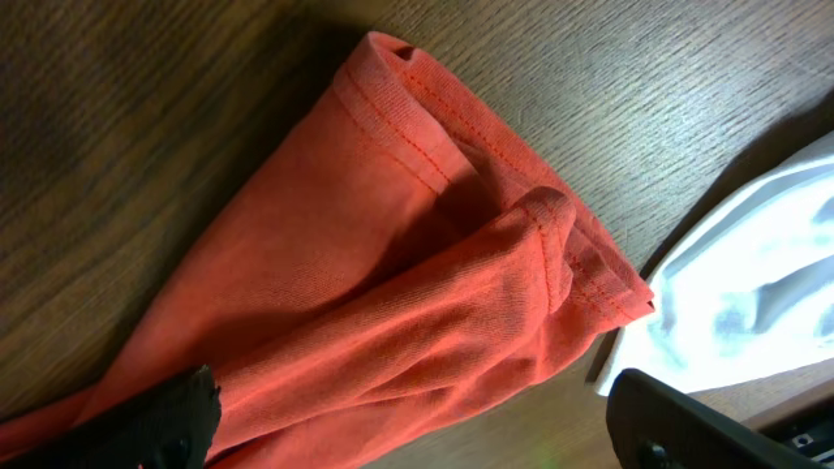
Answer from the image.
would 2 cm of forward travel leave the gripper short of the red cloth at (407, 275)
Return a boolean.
True
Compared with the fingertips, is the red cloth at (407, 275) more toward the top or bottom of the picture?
Top
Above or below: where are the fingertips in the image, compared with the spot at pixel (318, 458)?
Above
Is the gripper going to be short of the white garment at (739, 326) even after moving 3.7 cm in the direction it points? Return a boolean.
True
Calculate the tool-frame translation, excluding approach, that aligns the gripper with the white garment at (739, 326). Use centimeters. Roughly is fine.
Right 15 cm; down 5 cm
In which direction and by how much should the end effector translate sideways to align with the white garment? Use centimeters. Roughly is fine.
Right 15 cm
